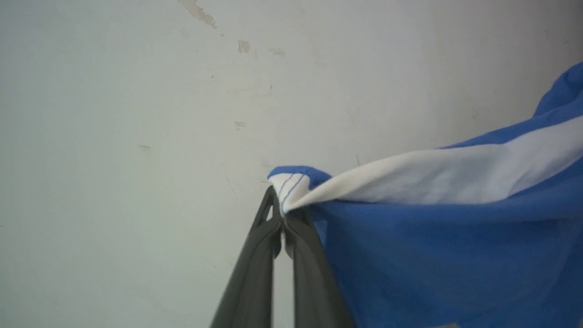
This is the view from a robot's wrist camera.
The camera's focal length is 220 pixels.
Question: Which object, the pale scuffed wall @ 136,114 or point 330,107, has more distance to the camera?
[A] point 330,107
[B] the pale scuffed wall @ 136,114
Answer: A

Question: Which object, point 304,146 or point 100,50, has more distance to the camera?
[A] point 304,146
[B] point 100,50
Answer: A

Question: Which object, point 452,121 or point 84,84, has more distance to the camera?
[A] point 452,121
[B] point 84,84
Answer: A

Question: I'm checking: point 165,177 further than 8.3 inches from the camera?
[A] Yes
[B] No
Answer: A

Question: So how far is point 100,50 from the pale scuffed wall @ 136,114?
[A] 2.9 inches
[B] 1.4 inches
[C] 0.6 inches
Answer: A

